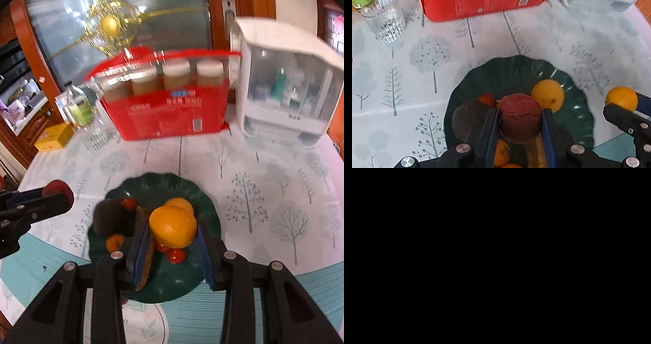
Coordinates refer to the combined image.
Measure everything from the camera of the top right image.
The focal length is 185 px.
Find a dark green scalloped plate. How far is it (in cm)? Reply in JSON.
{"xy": [518, 71], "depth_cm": 32.3}
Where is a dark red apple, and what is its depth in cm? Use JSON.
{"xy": [520, 121], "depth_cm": 10.8}
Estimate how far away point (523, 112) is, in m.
0.11
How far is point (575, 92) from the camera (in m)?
0.32
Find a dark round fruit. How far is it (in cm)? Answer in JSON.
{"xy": [469, 120], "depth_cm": 22.3}
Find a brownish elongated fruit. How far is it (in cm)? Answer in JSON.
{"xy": [538, 162], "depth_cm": 22.6}
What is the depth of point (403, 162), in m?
0.06
